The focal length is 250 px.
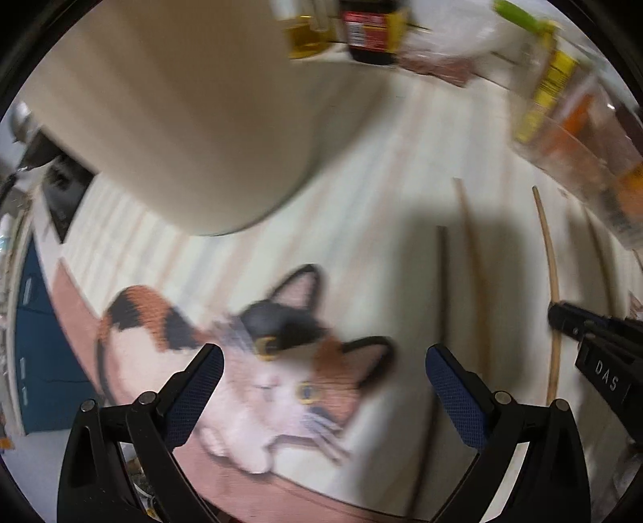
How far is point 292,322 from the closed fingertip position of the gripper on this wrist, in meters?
0.041

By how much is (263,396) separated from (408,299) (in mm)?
122

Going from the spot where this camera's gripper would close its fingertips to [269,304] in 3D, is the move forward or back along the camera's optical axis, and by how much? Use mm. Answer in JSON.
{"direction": "forward", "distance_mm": 40}

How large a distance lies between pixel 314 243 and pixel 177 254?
4.88 inches

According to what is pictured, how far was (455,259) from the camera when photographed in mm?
162

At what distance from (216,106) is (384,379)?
18.2 cm

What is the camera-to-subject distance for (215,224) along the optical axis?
16.3 cm

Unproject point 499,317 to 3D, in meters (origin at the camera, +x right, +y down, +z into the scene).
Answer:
(0.129, 0.034, 0.148)

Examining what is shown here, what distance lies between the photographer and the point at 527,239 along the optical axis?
156mm

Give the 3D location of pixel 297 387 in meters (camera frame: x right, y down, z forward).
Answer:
(-0.019, 0.078, 0.155)

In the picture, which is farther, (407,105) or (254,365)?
(407,105)

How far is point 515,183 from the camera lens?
6.52 inches

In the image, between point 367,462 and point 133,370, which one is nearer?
point 367,462

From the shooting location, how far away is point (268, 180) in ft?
0.491

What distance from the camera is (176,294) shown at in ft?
0.602

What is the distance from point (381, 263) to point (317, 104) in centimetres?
17.1

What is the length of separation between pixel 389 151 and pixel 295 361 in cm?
18.0

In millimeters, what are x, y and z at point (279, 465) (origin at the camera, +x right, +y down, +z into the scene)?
(-34, 146, 143)

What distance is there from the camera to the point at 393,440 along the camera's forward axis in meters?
0.139

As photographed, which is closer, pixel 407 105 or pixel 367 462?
pixel 367 462

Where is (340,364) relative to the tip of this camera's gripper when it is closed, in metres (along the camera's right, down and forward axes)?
(0.011, 0.026, 0.025)

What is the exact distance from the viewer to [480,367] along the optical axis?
0.142 m

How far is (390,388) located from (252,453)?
0.116 meters

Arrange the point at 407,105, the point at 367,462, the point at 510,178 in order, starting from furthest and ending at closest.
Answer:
the point at 407,105
the point at 510,178
the point at 367,462

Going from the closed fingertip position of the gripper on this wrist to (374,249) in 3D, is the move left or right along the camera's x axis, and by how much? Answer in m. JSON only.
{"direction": "right", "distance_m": 0.035}

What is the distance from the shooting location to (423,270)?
6.43 inches

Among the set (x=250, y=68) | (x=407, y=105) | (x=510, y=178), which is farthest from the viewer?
(x=407, y=105)
